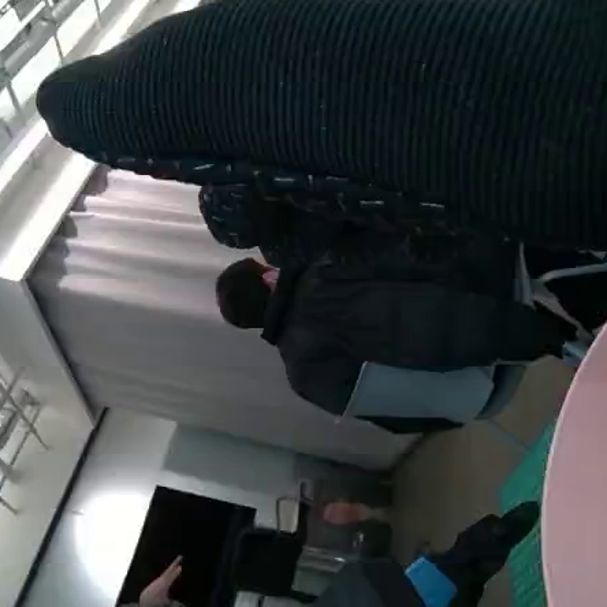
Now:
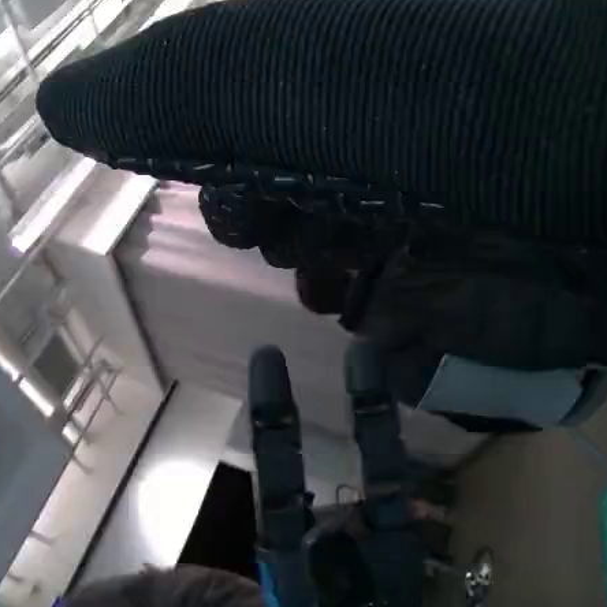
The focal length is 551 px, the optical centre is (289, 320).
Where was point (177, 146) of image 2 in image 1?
on the gripper
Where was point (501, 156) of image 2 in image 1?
on the gripper
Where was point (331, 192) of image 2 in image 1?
on the gripper
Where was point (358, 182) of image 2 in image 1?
on the gripper
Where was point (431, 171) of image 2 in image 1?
on the gripper
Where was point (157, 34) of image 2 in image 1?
on the gripper
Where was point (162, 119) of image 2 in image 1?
on the gripper
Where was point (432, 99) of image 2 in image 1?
on the gripper
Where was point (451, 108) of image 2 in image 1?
on the gripper
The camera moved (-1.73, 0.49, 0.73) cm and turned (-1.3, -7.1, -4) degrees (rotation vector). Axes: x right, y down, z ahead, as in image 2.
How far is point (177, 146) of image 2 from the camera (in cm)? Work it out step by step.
In image 1: it moves with the camera, so can't triangulate
Estimated depth ≈ 7.8 cm
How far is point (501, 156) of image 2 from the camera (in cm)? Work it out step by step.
In image 1: it moves with the camera, so can't triangulate
Estimated depth ≈ 6.2 cm
